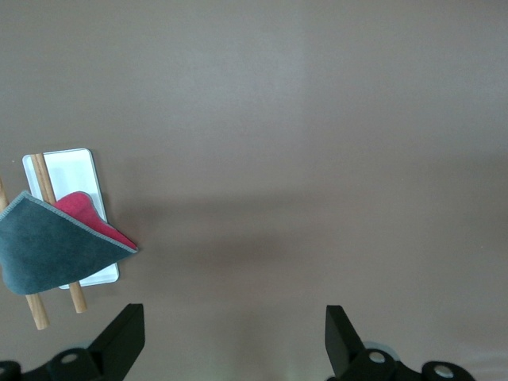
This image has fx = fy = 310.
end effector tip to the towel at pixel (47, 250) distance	368 mm
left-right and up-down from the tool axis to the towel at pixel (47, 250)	273 mm left, 36 mm down
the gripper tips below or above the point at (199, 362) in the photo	above
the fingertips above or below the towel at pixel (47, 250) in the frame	below
